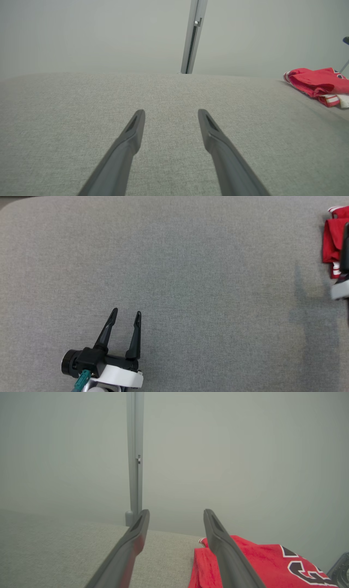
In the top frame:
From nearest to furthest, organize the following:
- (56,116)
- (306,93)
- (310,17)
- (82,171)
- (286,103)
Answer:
(82,171), (56,116), (286,103), (306,93), (310,17)

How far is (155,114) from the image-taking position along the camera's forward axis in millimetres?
214

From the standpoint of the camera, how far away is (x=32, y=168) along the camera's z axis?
0.130m

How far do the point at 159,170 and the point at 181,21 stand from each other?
62.1 centimetres

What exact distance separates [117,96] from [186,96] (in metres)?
0.136

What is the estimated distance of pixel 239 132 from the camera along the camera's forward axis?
0.203 m

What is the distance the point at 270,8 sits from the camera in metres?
0.568

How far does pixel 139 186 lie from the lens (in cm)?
13.0

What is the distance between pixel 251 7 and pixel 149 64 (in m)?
0.530

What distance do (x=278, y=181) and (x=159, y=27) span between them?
0.640 m

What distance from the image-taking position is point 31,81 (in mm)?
283

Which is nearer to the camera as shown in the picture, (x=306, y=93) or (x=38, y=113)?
(x=38, y=113)

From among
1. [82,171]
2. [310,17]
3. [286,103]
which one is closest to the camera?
[82,171]

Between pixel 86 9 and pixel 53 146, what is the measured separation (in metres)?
0.596

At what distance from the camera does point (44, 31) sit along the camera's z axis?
52.5cm

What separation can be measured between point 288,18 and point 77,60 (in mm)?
1023

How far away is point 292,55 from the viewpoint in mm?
708

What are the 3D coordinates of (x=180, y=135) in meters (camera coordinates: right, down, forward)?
(0.007, 0.043, 0.186)

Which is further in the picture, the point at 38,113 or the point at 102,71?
the point at 102,71

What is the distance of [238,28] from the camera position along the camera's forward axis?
609 millimetres

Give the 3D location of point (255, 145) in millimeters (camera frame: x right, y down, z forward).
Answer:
(114, 58, 186)

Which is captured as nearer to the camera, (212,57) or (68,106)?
(68,106)

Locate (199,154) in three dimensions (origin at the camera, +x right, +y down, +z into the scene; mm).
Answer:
(31, 62, 166)
